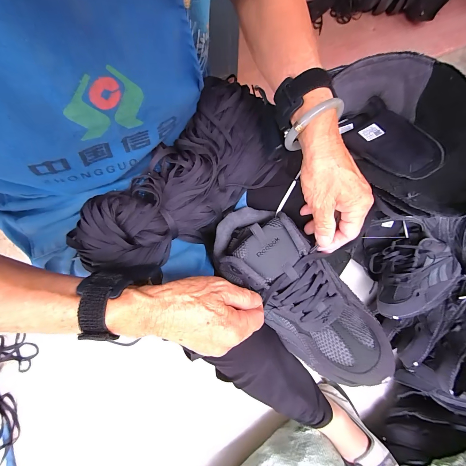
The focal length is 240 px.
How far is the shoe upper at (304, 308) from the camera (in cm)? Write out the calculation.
Edges: (227, 215), (381, 383)
Real size ≈ 27.8 cm
Size in the image = √((381 − 227)² + (383 − 215)²) = 228 px
Distance from the camera = focal length × real size ÷ size in the image = 240 × 27.8 ÷ 228 = 29.3 cm
